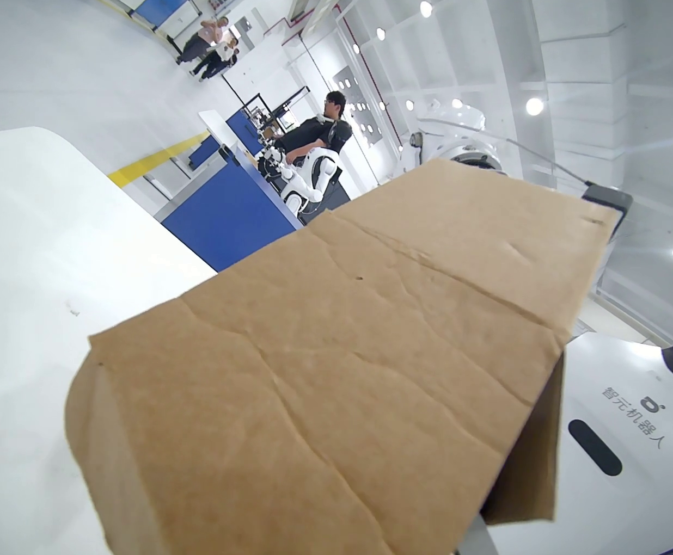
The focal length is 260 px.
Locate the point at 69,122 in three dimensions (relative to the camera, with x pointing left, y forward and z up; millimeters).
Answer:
(1658, 1473, 971)

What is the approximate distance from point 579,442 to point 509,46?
7782 mm

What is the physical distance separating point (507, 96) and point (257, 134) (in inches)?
240.68

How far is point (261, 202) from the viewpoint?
104.1cm

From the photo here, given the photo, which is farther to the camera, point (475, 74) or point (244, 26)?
point (475, 74)

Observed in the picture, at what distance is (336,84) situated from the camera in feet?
20.144

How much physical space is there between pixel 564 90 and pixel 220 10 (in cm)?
756.0

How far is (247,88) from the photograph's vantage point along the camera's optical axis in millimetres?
5628

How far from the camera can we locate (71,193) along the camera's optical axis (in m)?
0.366

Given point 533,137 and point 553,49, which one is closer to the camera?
point 553,49

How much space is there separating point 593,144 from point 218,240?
25.621 feet

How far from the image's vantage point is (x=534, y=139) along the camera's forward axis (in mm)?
6173

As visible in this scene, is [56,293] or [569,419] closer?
[56,293]

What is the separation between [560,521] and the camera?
0.264 metres

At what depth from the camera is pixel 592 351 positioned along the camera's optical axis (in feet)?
1.176

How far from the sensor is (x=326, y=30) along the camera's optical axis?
19.176ft

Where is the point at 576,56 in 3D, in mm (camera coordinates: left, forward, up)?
(-4797, 4834, 4429)
